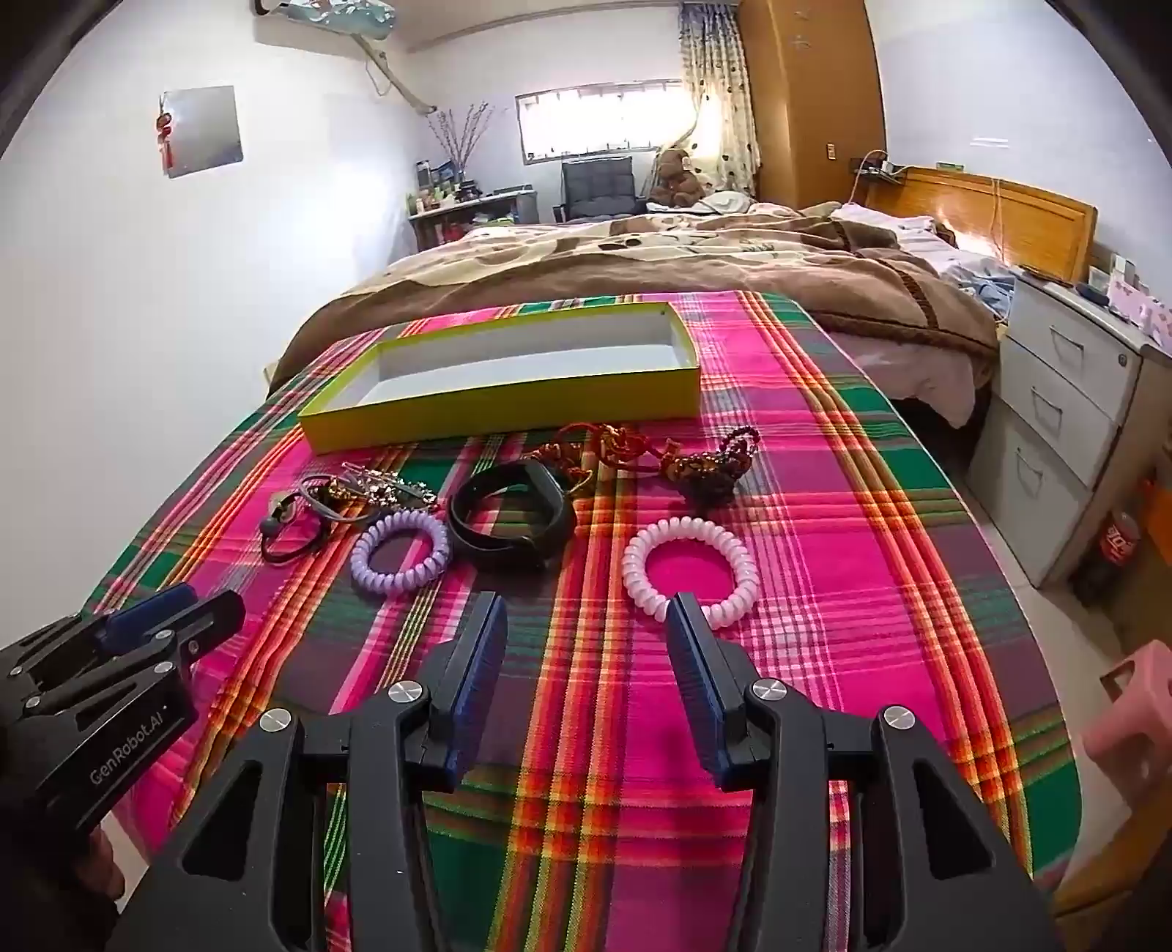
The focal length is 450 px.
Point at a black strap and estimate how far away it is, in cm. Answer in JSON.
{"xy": [482, 550], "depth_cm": 17.9}
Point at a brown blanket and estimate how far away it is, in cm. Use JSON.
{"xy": [848, 272], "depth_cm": 79.8}
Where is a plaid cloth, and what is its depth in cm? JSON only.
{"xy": [587, 831], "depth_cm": 10.1}
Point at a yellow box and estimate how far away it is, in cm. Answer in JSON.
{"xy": [437, 375], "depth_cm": 37.7}
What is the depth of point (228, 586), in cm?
19.6
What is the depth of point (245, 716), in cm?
13.2
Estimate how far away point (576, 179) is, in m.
2.363
